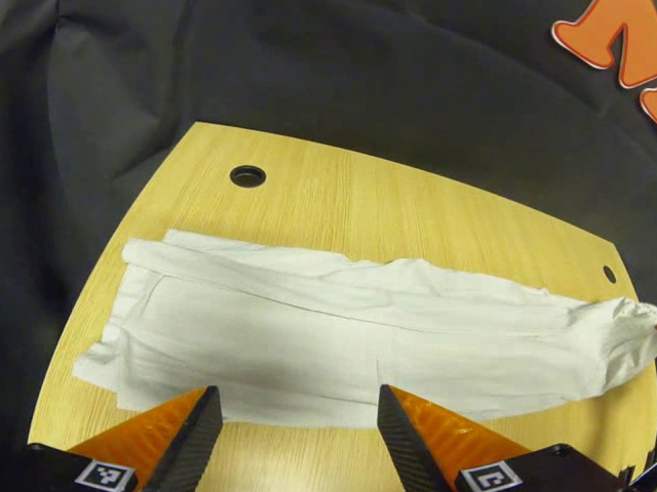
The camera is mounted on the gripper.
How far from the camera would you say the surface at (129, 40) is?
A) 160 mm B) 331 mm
B
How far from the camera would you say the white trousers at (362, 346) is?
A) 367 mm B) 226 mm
A
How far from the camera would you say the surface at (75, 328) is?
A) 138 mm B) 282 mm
B
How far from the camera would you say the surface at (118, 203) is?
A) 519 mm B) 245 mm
A
